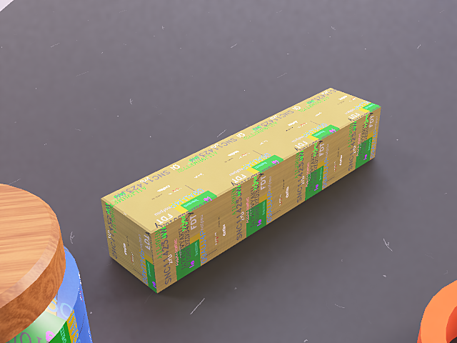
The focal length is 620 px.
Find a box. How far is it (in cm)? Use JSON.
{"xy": [236, 186], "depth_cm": 32.2}
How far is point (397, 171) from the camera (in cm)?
40.3
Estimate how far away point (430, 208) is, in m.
0.368
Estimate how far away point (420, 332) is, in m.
0.257
